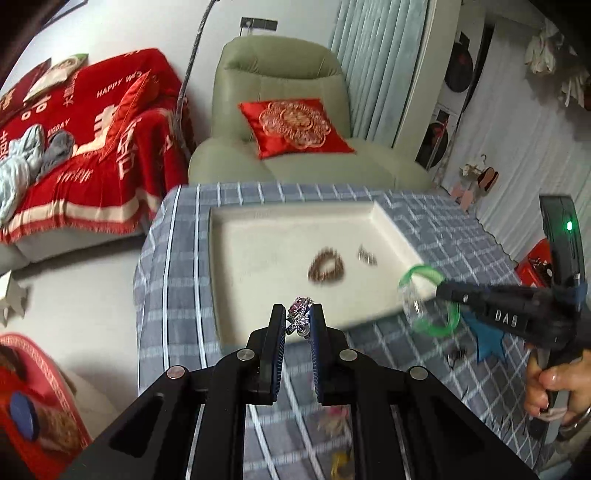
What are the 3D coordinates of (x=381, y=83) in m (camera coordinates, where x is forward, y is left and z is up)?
(0.939, -0.458, 0.932)

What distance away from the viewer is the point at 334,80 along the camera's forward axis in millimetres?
1038

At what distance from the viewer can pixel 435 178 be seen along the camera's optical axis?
2031 mm

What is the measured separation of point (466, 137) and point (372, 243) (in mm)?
2435

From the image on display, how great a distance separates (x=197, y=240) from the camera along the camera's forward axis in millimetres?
301

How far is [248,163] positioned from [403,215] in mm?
470

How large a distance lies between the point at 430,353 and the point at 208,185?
456 mm

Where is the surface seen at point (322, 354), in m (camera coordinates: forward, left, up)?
(0.077, -0.009, -0.037)

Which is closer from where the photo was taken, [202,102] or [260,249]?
[260,249]

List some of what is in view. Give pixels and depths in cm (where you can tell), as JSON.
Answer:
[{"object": "brown bead bracelet", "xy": [327, 267]}, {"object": "green armchair", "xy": [280, 68], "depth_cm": 89.6}, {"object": "cream tray", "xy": [228, 236], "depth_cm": 31.5}, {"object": "red-covered sofa", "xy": [81, 148]}, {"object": "sparkly pink-and-silver jewel", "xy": [301, 313], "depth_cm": 12.4}]

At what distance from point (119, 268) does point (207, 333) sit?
0.96 meters

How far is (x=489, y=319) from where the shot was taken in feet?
0.38

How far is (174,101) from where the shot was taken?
0.87 m

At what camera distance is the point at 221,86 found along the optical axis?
2.808 ft

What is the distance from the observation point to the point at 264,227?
0.34m

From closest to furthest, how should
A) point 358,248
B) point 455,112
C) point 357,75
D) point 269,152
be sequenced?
point 358,248 < point 269,152 < point 357,75 < point 455,112

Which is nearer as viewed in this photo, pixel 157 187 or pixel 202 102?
pixel 157 187

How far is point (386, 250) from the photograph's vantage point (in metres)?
0.35
